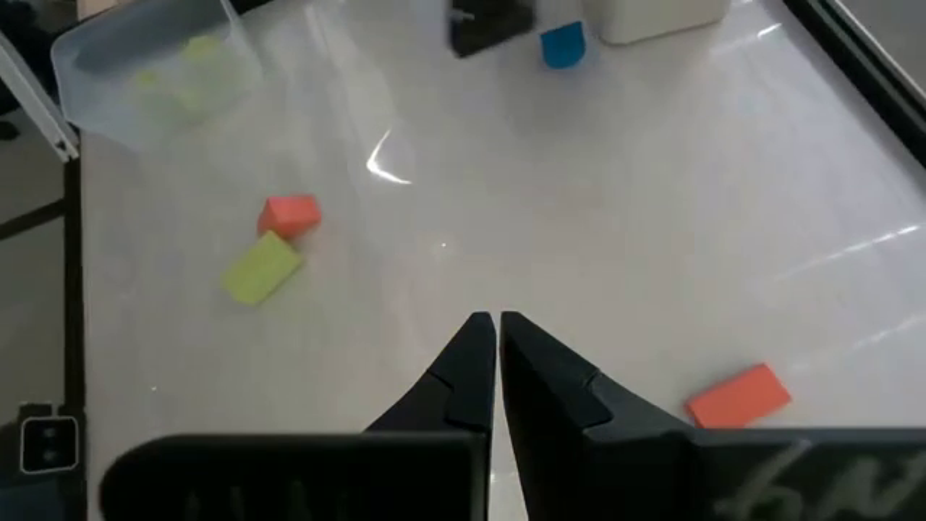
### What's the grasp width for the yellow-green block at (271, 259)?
approximately 3.8 centimetres

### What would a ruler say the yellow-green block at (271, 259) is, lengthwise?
approximately 6.2 centimetres

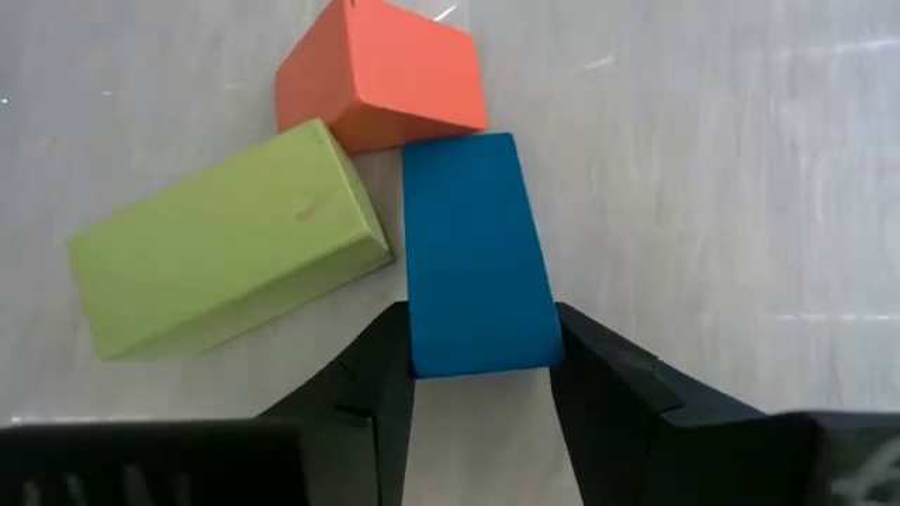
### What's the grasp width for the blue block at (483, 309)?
approximately 2.9 centimetres

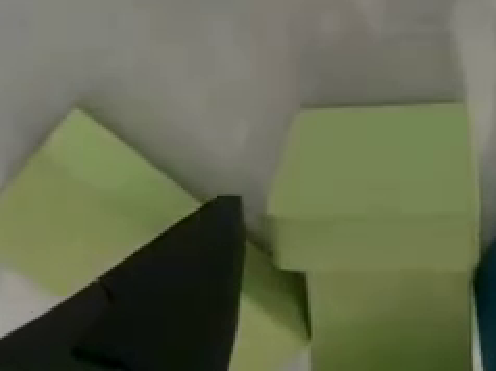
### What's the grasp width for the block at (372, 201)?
approximately 3.0 centimetres

